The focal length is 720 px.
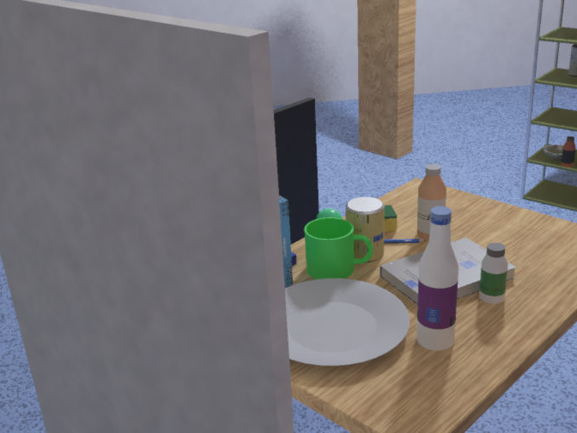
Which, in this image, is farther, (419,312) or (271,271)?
(419,312)

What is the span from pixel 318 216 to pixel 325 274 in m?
0.187

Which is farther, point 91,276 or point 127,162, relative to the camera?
point 91,276

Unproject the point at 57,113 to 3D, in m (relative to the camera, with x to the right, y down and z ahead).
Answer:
(-0.243, -0.108, 0.760)

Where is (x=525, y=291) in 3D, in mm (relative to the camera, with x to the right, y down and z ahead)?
(419, 133, 1285)

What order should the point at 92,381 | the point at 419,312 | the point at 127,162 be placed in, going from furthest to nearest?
the point at 419,312 > the point at 92,381 > the point at 127,162

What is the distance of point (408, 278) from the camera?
1300mm

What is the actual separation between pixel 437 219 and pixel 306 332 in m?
0.300

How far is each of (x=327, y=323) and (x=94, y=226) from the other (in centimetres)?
54.0

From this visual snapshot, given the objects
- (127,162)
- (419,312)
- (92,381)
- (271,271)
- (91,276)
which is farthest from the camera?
(419,312)

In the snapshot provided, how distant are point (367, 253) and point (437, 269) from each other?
280 millimetres

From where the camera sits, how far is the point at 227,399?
28.32 inches

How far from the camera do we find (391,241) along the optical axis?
1.467 m

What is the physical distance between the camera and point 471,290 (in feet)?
4.218

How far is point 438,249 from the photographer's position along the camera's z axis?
3.549 ft

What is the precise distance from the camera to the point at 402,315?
3.959ft

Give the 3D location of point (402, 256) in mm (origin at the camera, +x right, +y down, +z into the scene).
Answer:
(223, 78, 1421)

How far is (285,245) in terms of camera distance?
1302 millimetres

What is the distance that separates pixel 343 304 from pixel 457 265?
0.816 ft

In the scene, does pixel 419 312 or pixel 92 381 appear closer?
pixel 92 381

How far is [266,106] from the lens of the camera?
1.789 ft

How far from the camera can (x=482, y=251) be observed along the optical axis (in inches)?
54.14

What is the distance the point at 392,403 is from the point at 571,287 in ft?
1.494
